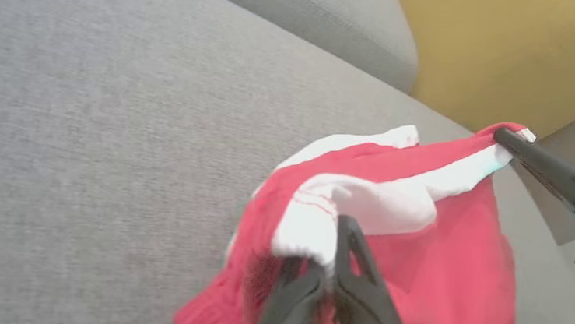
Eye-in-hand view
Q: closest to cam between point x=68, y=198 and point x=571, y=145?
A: point x=68, y=198
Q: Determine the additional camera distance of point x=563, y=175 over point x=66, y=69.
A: 50 millimeters
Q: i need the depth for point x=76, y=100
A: 183 millimeters
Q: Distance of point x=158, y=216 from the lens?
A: 172 millimeters
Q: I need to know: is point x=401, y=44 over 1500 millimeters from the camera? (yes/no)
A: no
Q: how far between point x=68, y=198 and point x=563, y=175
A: 286 millimeters
